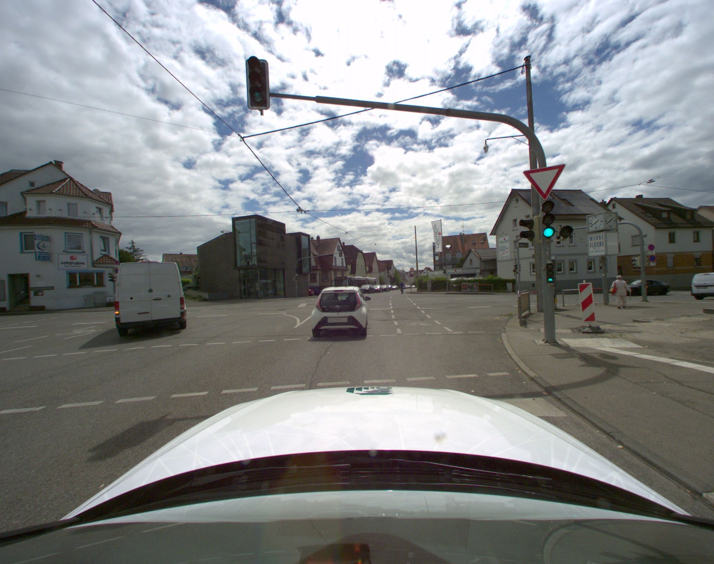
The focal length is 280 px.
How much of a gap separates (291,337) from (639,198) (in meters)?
51.4

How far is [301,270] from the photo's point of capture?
139 ft

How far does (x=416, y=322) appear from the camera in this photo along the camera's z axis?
35.2 feet

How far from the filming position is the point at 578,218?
99.9ft

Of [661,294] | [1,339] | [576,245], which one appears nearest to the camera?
[1,339]

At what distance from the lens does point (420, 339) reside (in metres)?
7.73

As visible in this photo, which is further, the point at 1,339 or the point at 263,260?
the point at 263,260

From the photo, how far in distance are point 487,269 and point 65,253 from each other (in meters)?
50.3

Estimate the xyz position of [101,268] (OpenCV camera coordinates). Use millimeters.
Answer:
(-24239, -1268, 27332)

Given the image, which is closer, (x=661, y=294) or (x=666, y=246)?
(x=661, y=294)

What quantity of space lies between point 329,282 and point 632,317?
150 feet

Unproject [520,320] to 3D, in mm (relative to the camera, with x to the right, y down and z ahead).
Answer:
(6159, 1435, 10327)

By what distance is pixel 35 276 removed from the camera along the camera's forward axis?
25.3 metres

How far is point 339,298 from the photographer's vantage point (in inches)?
375

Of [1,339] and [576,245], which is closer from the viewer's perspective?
[1,339]

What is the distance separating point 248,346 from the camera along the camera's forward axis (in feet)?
24.3

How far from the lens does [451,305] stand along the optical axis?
58.1 feet

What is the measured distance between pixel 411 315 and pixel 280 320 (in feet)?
19.9

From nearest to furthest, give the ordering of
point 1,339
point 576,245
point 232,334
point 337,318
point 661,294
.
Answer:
point 337,318 → point 232,334 → point 1,339 → point 661,294 → point 576,245

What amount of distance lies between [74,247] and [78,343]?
24.7m

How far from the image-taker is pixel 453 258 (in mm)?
67904

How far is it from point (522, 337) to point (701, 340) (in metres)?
3.16

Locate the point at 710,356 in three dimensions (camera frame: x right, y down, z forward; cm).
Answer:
(582, 122, 442)
